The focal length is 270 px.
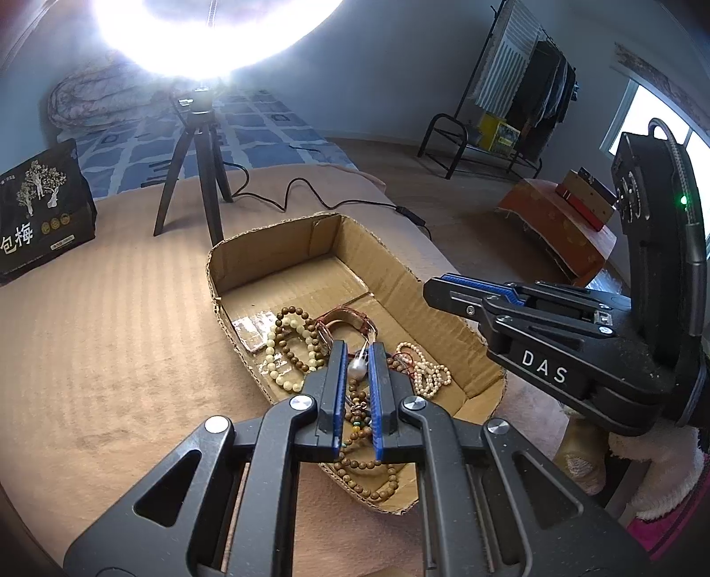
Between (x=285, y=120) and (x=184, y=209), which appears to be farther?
(x=285, y=120)

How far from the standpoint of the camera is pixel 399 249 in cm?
40.8

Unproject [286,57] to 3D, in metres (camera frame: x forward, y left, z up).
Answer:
(1.094, 0.380, 1.223)

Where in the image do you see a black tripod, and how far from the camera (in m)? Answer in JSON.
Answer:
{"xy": [207, 177], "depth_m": 0.255}

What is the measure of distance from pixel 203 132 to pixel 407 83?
1.842 metres

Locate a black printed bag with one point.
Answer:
[40,212]

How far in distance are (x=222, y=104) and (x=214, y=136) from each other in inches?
32.84

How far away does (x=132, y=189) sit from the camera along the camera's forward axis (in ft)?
1.102

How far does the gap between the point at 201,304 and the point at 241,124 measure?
2.228ft

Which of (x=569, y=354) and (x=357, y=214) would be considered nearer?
(x=569, y=354)

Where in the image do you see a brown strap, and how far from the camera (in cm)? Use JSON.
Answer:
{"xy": [350, 318], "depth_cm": 27.1}

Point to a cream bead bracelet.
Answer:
(426, 373)

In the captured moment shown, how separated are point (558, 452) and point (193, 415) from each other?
411 mm

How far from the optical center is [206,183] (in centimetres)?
25.7

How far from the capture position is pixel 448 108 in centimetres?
180.8

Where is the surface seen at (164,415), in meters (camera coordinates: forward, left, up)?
(0.167, 0.161, -0.114)

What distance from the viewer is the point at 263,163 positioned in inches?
20.03

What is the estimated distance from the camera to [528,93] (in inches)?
53.54

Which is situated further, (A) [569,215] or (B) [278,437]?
(A) [569,215]

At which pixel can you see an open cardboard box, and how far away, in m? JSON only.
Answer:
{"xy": [274, 230], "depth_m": 0.268}

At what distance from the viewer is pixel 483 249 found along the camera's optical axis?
3.766 ft

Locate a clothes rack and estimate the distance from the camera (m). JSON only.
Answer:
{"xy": [524, 88], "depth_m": 1.362}

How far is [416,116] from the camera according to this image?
178.1 centimetres
